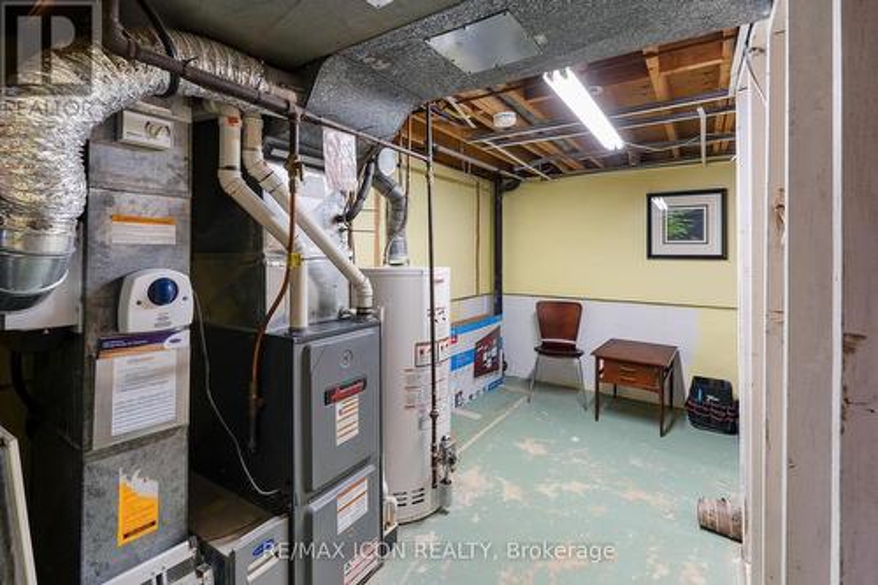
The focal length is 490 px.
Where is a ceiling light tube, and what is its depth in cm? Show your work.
Pixel: (583, 108)
Edge pixels: (554, 71), (620, 148)
Size in the image = √((620 − 554)² + (148 − 71)²) = 101 px
Actual size ≈ 75.0 cm
Distance from the camera = focal length × actual size ÷ size in the image = 490 × 75.0 ÷ 101 = 363.9 cm
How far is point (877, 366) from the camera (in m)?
1.212
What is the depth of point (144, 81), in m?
1.997
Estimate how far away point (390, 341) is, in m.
3.680
